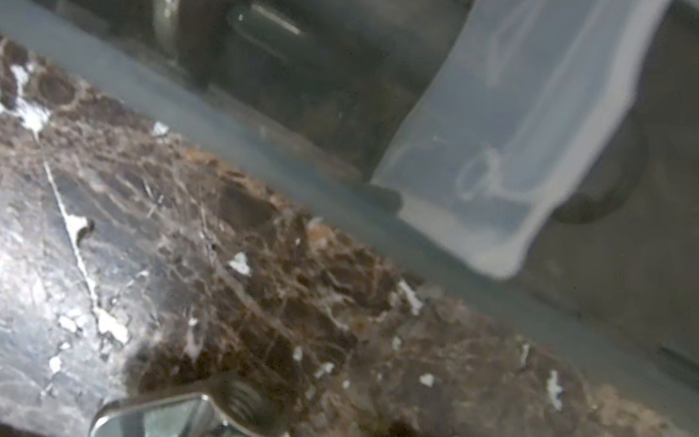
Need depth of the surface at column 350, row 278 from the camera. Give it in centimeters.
11.1
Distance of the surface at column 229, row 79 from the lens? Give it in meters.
0.096
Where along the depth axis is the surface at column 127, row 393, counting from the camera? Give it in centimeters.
10.3
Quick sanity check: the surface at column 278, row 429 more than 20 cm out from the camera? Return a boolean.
false
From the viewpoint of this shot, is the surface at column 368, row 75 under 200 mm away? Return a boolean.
true
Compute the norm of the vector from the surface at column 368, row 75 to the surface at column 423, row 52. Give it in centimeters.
1.1
